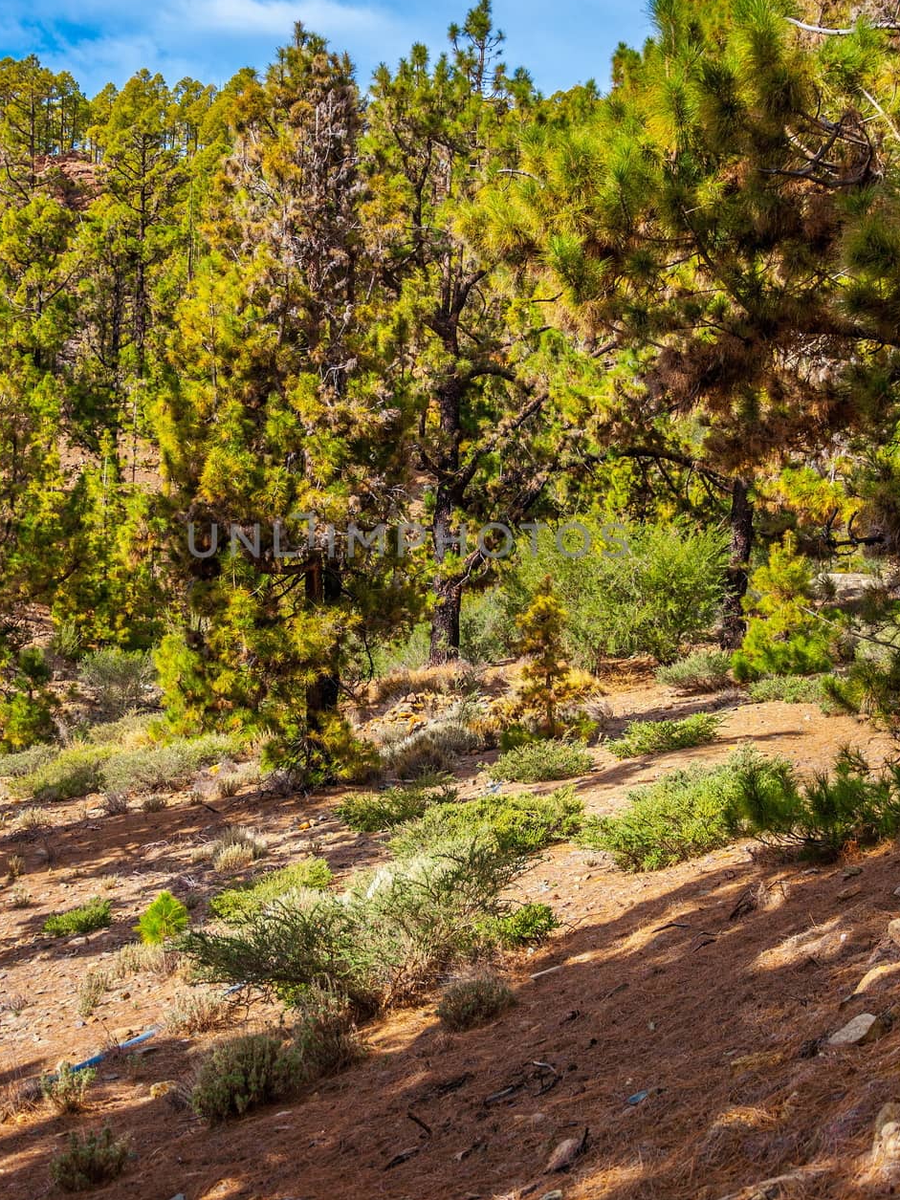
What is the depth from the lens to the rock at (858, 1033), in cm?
324.4
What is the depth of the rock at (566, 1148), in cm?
325.4
